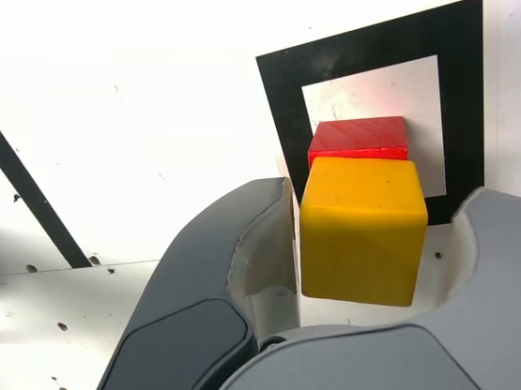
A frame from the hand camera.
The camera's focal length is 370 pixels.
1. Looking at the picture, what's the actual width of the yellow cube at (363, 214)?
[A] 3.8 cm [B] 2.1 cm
[A] 3.8 cm
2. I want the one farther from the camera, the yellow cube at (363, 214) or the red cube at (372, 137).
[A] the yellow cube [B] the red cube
[B] the red cube
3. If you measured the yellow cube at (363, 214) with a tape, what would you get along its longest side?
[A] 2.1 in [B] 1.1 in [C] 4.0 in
[A] 2.1 in
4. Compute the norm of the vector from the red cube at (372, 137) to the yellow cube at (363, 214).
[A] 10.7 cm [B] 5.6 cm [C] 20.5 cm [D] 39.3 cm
[B] 5.6 cm
